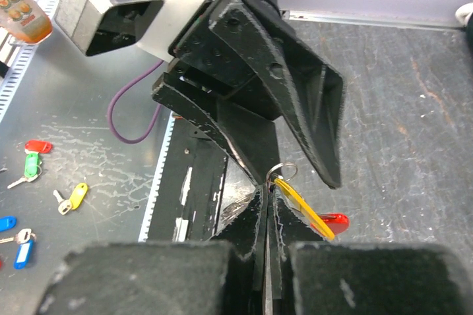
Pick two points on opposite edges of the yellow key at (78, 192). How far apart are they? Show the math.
Real size ≈ 4.2 cm
Edges: (72, 205), (84, 183)
Apparent size = sqrt((84 - 72)^2 + (205 - 183)^2) = 25 px
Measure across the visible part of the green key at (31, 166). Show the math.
Real size ≈ 4.7 cm
Edges: (30, 177), (33, 152)
Apparent size = sqrt((33 - 30)^2 + (177 - 152)^2) = 25 px
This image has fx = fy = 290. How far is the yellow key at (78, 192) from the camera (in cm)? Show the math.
Distance = focal length * real size / apparent size = 290 * 4.2 / 25 = 48.7 cm
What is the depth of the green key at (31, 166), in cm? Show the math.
Distance = focal length * real size / apparent size = 290 * 4.7 / 25 = 54.5 cm
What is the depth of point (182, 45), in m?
0.170
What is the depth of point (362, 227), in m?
0.497
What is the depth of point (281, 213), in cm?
10.3
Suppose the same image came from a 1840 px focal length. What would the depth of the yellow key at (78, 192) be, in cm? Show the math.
Distance = focal length * real size / apparent size = 1840 * 4.2 / 25 = 309.1 cm
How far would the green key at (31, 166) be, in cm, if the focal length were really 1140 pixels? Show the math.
Distance = focal length * real size / apparent size = 1140 * 4.7 / 25 = 214.3 cm
